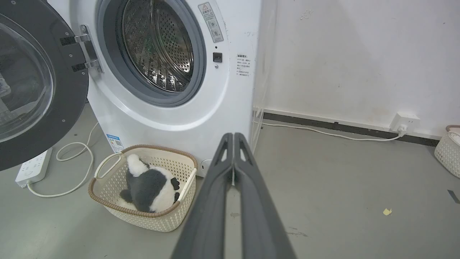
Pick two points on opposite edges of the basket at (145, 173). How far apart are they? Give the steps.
Actual span ≈ 25.6 cm
Endpoints: (131, 223), (154, 146)
Span in pixels = √((154 - 131)² + (223 - 146)²) = 80 px
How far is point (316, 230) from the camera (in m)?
0.558
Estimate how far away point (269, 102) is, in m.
1.012
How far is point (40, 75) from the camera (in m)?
0.438
